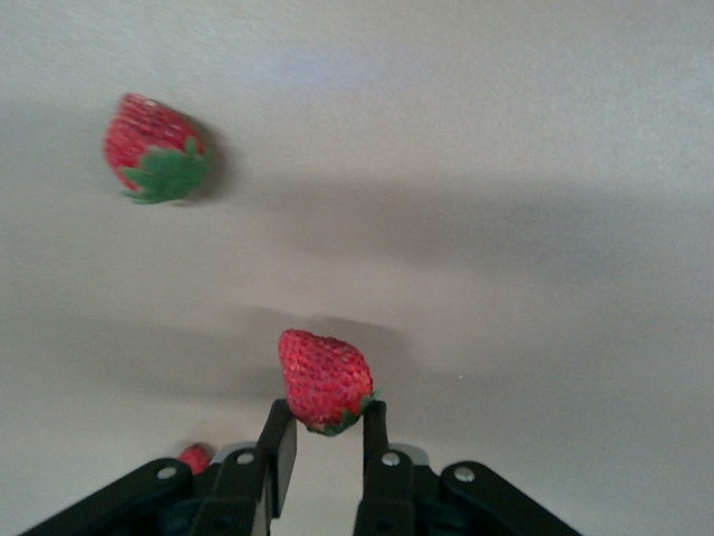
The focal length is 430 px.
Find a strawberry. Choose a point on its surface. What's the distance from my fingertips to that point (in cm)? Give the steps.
Where the fingertips would meet: at (331, 427), depth ~ 16.4 cm
Strawberry: at (325, 382), depth ~ 15.6 cm
Ahead = object depth - fingertip depth = 15.6 - 16.4 = -0.8 cm
Right of the fingertips ~ -0.2 cm
Down from the fingertips ~ -1.9 cm
Distance = sqrt(ahead**2 + right**2 + down**2) = sqrt((-0.8)**2 + (-0.2)**2 + (-1.9)**2) = 2.1 cm
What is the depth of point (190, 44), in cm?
14.5
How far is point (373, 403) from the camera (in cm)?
15.4
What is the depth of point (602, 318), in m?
0.179
